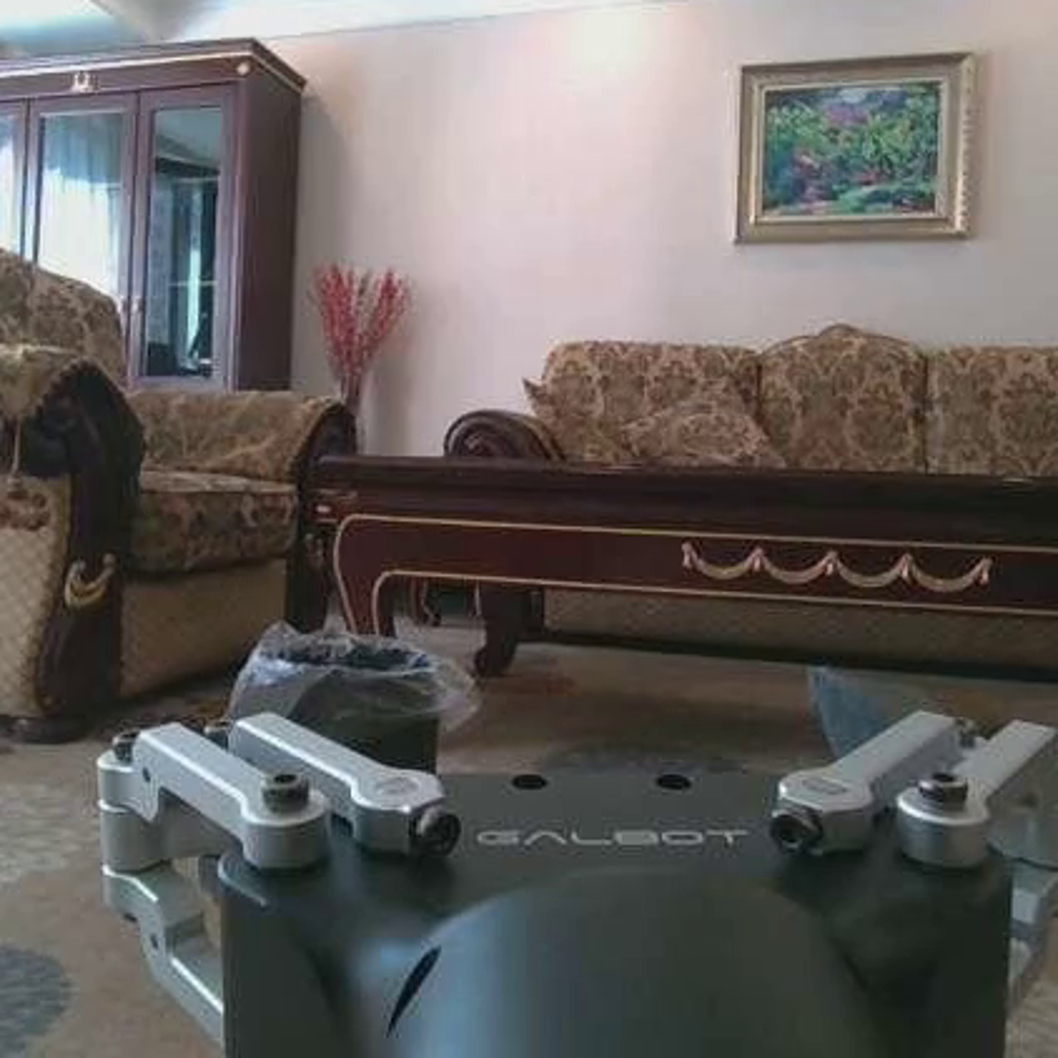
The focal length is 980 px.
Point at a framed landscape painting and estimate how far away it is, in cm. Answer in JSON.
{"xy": [856, 144], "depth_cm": 338.7}
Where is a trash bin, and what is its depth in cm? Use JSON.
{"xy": [382, 695], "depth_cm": 105.6}
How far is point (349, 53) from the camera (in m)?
3.91
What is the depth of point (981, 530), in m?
1.39
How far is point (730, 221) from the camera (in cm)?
350.5
